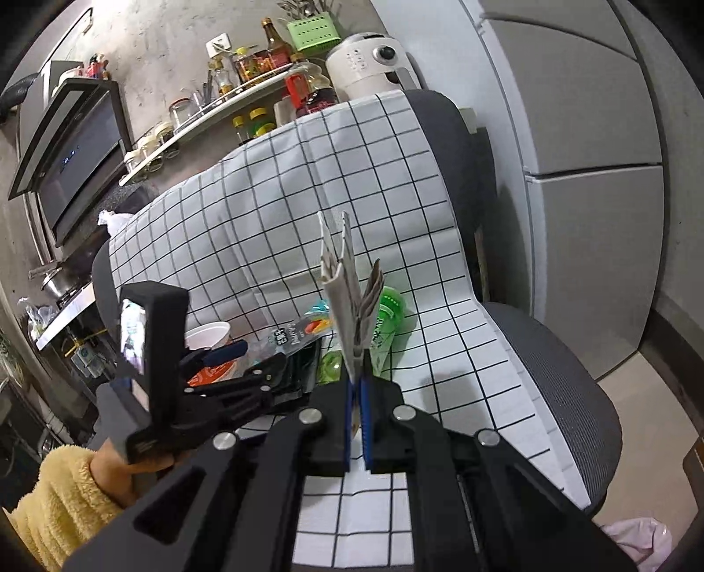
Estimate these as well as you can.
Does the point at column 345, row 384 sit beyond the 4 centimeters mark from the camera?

yes

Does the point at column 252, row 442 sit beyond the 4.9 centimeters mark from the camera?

yes

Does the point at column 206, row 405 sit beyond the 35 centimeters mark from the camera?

no

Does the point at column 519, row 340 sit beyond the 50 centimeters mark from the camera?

no

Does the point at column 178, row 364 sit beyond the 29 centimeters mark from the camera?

no

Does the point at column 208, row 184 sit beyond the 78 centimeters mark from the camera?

no

